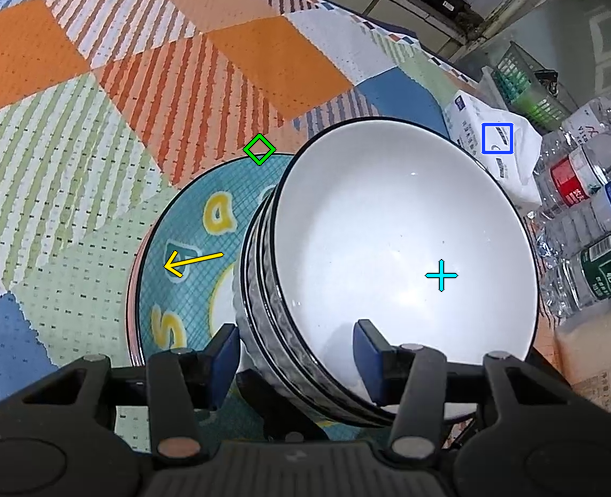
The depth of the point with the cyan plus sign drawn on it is nineteen centimetres.
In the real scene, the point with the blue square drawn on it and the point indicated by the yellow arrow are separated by thirty-eight centimetres, point to point.
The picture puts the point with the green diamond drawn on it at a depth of thirty centimetres.
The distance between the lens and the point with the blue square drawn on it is forty centimetres.
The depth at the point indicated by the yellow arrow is eighteen centimetres.
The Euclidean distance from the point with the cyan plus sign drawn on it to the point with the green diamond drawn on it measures seventeen centimetres.
